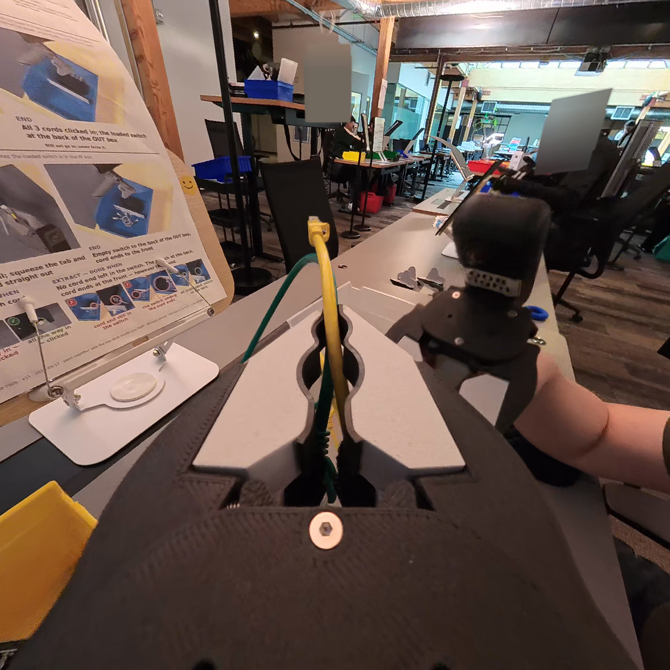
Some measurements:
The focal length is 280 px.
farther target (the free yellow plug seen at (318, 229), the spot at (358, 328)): The free yellow plug seen at (318, 229)
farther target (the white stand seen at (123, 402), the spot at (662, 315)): The spot at (662, 315)
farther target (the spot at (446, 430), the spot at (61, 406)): The spot at (61, 406)
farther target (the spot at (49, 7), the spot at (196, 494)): The spot at (49, 7)
